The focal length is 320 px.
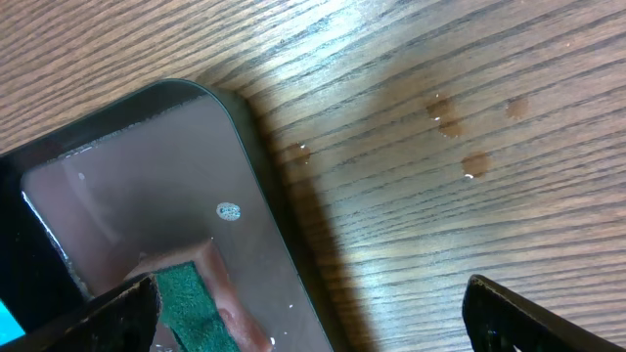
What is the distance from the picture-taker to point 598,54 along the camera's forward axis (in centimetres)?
13.3

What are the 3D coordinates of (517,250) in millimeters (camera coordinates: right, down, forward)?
(111, 40, 168)

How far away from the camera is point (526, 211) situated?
160mm

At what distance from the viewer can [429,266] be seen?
179 mm

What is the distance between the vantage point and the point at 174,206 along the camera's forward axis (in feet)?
0.632

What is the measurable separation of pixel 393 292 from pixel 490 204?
0.075m

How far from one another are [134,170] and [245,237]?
0.077 metres

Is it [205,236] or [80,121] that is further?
[205,236]

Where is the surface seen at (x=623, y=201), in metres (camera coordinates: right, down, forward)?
(0.150, 0.013, 0.150)

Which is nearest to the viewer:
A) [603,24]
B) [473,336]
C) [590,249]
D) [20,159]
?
[473,336]

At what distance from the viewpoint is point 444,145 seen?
0.512 feet

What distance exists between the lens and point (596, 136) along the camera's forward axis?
0.143m

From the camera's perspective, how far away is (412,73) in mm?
148

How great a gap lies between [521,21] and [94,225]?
0.263 m

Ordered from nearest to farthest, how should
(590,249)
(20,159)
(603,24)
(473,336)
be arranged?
(473,336), (603,24), (590,249), (20,159)

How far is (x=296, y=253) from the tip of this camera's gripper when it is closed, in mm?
83

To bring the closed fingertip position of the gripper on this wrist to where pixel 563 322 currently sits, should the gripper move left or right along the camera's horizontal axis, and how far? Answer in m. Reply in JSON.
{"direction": "right", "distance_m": 0.053}

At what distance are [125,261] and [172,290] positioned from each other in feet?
0.162

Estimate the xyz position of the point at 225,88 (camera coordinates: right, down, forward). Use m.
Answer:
(-0.044, -0.045, 0.166)

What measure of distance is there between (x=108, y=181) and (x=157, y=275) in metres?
0.066

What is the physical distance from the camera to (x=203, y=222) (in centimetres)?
19.3

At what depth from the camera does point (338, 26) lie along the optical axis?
0.482ft

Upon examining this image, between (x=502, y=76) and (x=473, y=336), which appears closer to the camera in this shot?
(x=473, y=336)

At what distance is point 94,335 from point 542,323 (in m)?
0.095

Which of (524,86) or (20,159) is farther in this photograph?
(20,159)

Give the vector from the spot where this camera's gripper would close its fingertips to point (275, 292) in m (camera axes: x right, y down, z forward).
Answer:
(-0.022, 0.040, 0.107)

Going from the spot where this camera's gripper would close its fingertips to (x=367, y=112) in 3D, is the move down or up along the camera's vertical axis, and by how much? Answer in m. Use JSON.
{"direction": "up", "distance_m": 0.066}
